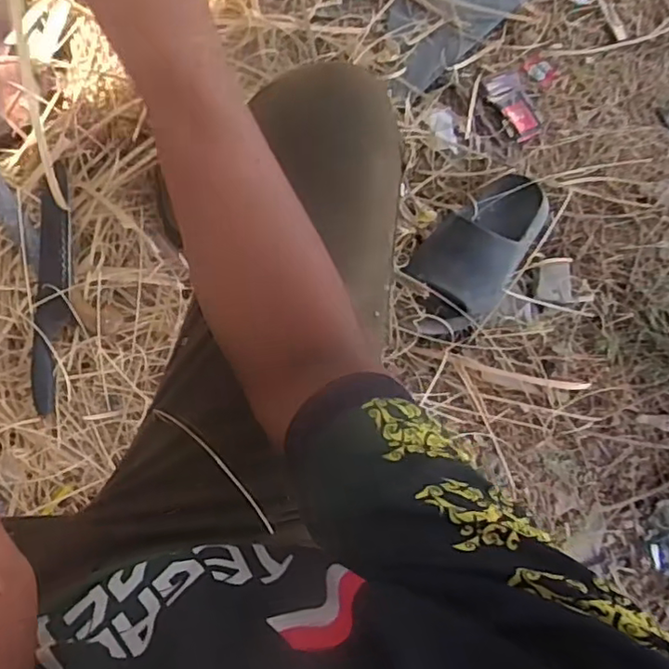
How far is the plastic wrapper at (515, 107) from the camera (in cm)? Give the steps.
Edge pixels: (498, 74), (527, 141)
Actual size ~ 10.8 cm
Apparent size = sqrt((527 - 498)**2 + (141 - 74)**2) = 73 px
Focal length ~ 620 px
Depth = focal length * actual size / apparent size = 620 * 10.8 / 73 = 91.7 cm
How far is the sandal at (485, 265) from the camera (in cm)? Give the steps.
Edge pixels: (544, 190), (417, 328)
Actual size ~ 25.0 cm
Apparent size = sqrt((544 - 417)**2 + (328 - 190)**2) = 188 px
Depth = focal length * actual size / apparent size = 620 * 25.0 / 188 = 82.4 cm
